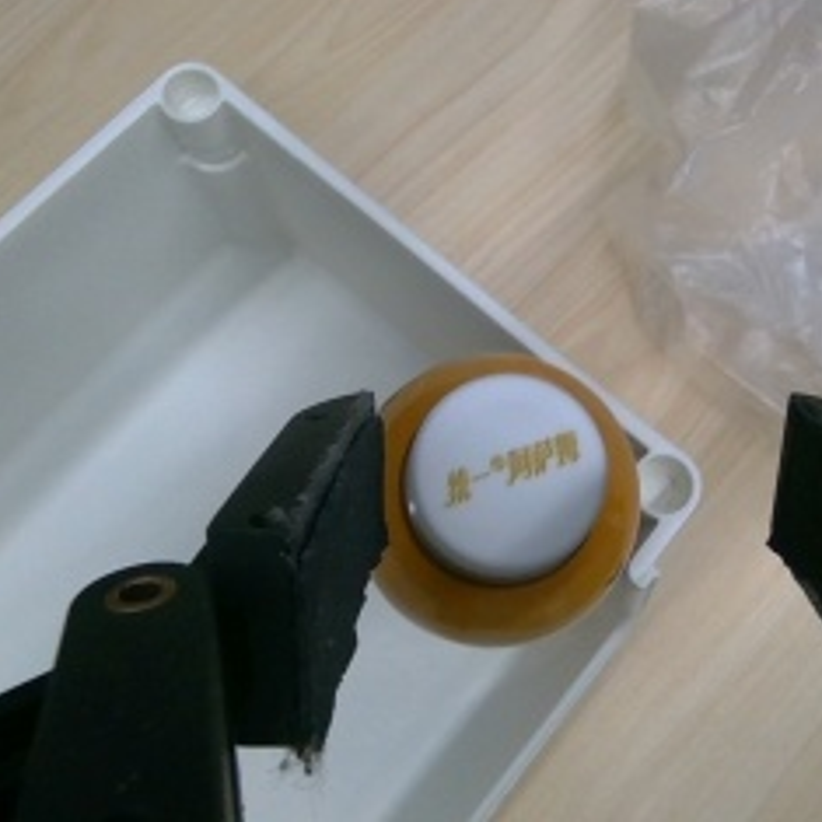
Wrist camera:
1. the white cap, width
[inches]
1.2 inches
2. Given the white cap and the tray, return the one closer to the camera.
The white cap
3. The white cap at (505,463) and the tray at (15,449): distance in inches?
9.2 inches
